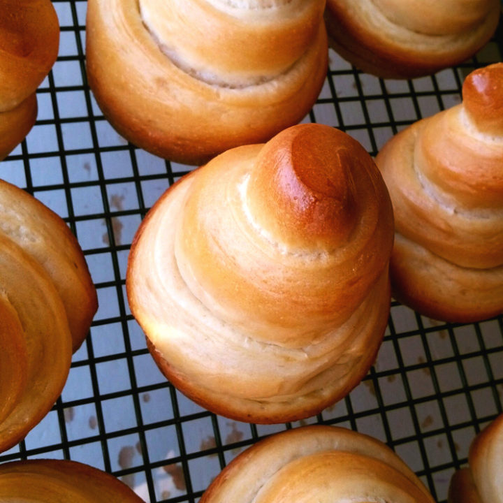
nearest to cam (point (246,161)|point (316,58)): point (246,161)
the baked bread at pixel (267,275) / point (5,365) distance: 0.081 m
point (246,161) to point (499,110) straight line: 0.086 m
the baked bread at pixel (267,275) z distance from camera: 0.297 m
estimated depth of point (5,365): 0.290 m
point (499,110) camera range: 0.331 m
